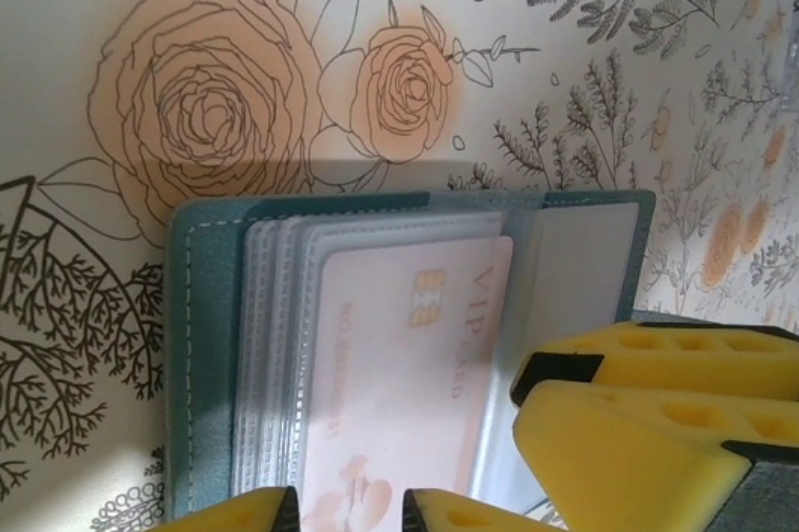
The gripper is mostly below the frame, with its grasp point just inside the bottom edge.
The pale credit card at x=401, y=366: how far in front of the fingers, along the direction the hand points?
~1.2 inches.
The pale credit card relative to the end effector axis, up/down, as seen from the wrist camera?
0.3 inches up.
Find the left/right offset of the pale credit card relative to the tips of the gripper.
0.4 inches to the right.
